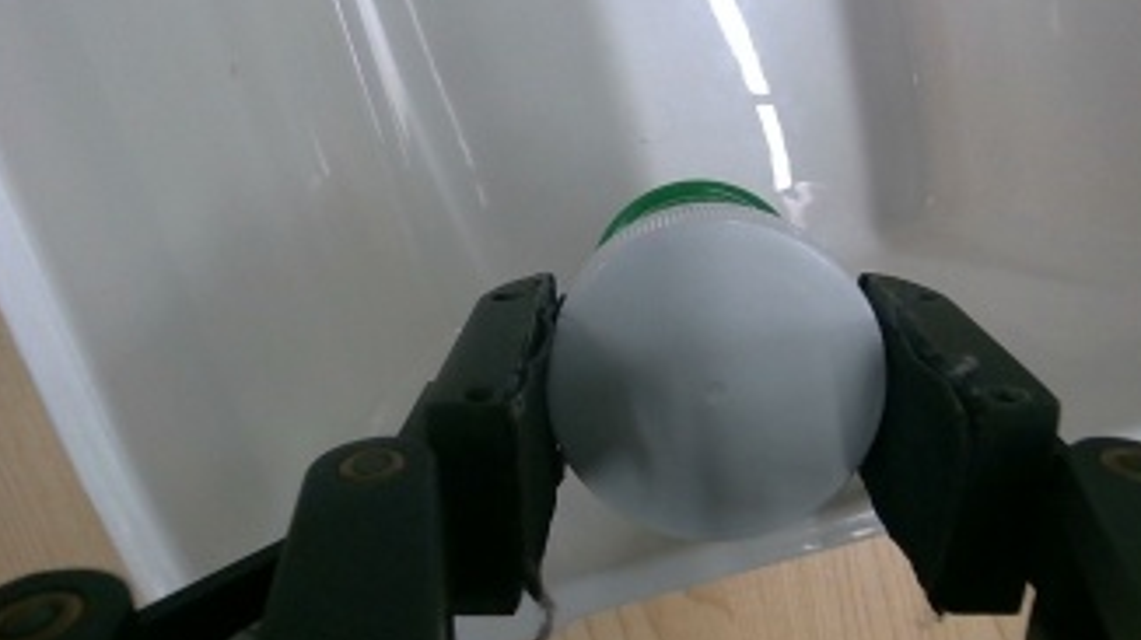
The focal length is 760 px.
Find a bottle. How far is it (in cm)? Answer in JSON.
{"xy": [712, 393], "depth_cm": 8.8}
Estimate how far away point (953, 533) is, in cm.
7.4
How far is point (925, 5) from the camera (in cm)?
20.4
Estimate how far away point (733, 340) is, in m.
0.09
